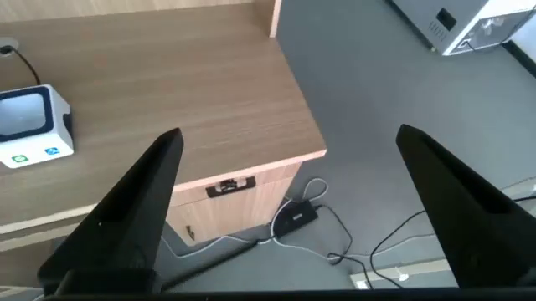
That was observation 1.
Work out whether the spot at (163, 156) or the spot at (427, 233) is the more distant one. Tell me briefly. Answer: The spot at (427, 233) sits farther back.
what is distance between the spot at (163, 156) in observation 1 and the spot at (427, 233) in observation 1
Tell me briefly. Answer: The distance is about 147.5 centimeters.
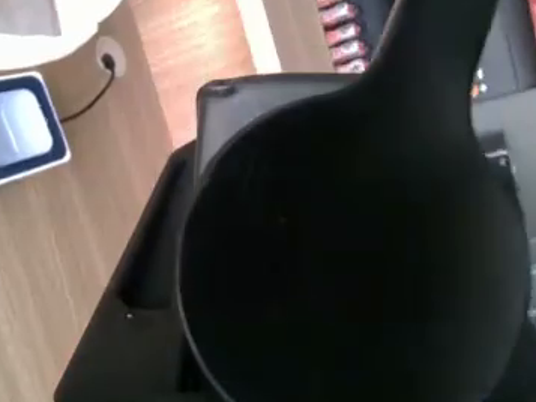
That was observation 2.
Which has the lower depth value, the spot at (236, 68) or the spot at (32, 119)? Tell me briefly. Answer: The spot at (32, 119).
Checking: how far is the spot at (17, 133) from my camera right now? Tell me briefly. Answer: It's about 44.1 centimeters away.
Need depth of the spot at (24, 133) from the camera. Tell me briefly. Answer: The depth is 44.7 centimeters.
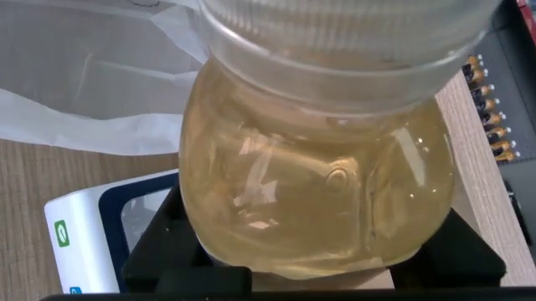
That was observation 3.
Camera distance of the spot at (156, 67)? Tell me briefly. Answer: It's about 29.8 centimeters away.
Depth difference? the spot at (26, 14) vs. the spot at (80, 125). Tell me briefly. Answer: Close to 7.8 centimeters.
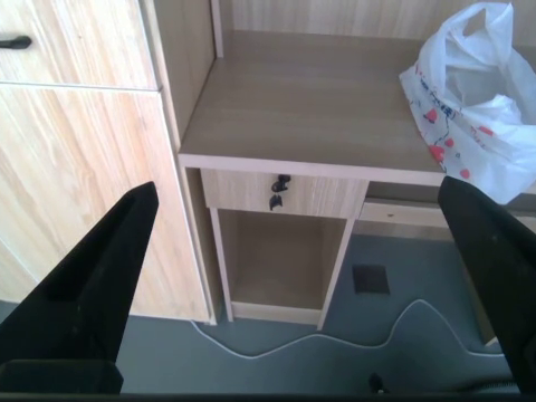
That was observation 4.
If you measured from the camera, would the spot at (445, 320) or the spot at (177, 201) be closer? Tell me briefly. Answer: It looks like the spot at (177, 201) is nearer.
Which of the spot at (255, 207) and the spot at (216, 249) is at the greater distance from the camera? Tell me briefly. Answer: The spot at (216, 249).
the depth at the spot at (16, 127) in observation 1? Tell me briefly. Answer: The depth is 41.4 centimeters.
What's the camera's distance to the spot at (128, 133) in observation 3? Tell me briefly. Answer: Its depth is about 16.9 centimeters.
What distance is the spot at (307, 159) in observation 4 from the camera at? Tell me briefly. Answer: I'd say 54.9 centimeters.
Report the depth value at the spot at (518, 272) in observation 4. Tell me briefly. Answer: 8.9 centimeters, roughly.
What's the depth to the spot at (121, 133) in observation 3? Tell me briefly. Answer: Looks like 16.5 centimeters.
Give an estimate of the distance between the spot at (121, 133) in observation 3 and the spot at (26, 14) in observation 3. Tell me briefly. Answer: Somewhere around 16.5 centimeters.
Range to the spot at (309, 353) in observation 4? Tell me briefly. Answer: 95.9 centimeters from the camera.
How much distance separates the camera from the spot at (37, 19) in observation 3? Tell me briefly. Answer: 23.3 centimeters or so.
